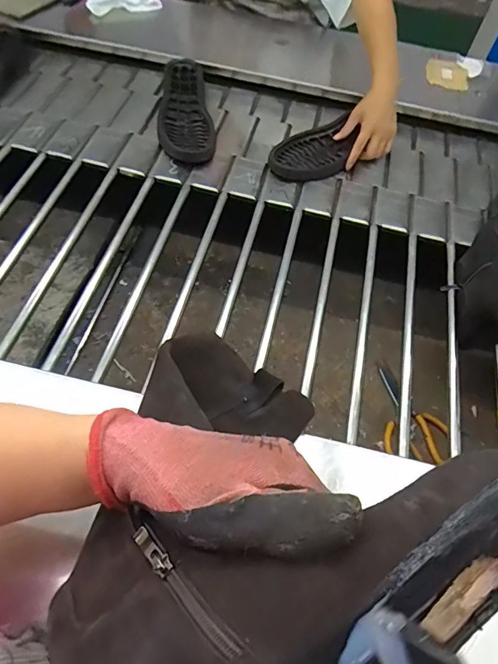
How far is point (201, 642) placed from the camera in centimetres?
18.4

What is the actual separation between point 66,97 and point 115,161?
18.1 cm

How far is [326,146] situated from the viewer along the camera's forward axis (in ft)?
2.608

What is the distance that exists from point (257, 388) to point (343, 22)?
79.9 cm

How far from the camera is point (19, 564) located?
0.448 meters

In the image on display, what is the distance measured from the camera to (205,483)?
21.0 cm

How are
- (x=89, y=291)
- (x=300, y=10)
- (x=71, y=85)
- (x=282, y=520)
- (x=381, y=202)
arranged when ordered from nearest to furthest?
(x=282, y=520) < (x=89, y=291) < (x=381, y=202) < (x=71, y=85) < (x=300, y=10)

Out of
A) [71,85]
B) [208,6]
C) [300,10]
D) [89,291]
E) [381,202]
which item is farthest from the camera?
[208,6]

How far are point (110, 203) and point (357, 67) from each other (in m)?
0.638

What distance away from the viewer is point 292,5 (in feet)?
3.251

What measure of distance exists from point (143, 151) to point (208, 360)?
475 mm

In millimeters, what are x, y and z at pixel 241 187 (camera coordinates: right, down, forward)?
(-13, -242, 740)

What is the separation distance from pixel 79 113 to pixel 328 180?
0.455 m

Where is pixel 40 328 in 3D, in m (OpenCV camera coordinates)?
(-0.363, -0.006, 0.766)

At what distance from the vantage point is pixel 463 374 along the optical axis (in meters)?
0.803

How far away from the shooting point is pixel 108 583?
236 mm

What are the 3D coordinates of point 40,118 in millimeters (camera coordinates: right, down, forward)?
(-362, -371, 766)

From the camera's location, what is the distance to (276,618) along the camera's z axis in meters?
0.178

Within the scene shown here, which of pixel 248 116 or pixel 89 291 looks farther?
pixel 248 116

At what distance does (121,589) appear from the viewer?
22.8 cm

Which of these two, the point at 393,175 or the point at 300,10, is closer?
the point at 393,175

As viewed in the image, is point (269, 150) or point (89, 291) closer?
point (89, 291)

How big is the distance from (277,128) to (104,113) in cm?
31.8
